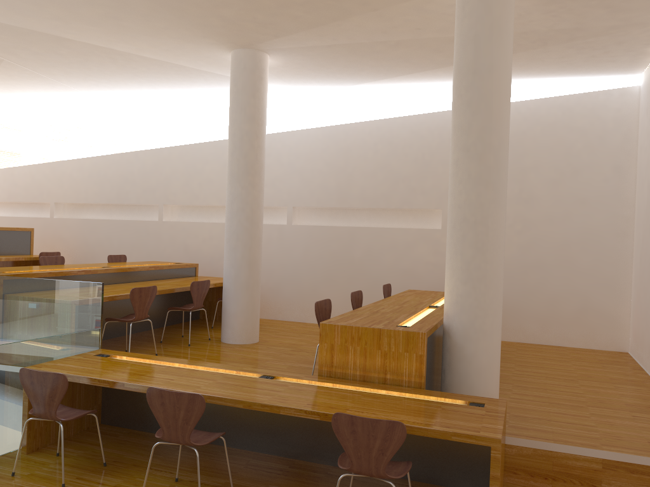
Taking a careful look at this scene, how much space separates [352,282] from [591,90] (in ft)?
12.6

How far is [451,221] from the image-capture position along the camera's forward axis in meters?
4.19

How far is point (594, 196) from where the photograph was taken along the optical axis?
672 cm

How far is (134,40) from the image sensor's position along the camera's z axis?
6.32 metres

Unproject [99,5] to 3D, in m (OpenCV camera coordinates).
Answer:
(-2.13, -2.26, 5.34)

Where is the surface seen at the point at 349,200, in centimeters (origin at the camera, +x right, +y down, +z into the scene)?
(34, -60, 776)

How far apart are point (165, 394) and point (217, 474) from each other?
88cm

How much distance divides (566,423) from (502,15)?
9.54 ft

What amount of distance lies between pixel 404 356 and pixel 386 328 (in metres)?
0.22

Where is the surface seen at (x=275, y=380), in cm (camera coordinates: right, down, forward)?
(-34, 93, 381)

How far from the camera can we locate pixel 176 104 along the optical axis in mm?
8861

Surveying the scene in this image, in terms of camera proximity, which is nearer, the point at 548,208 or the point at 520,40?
the point at 520,40

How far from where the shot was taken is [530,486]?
3.51 meters

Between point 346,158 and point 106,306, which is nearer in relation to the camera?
point 106,306

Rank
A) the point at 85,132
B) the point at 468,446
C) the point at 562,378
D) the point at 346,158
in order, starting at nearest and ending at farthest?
the point at 468,446 → the point at 562,378 → the point at 346,158 → the point at 85,132

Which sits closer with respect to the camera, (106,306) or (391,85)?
(106,306)

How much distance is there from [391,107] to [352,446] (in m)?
5.68

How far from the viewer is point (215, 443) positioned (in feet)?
13.9

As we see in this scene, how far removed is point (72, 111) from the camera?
31.4 ft

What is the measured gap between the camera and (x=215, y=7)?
5.11 meters

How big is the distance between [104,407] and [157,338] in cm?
184

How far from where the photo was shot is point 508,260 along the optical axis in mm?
7049

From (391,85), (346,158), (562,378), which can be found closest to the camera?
(562,378)
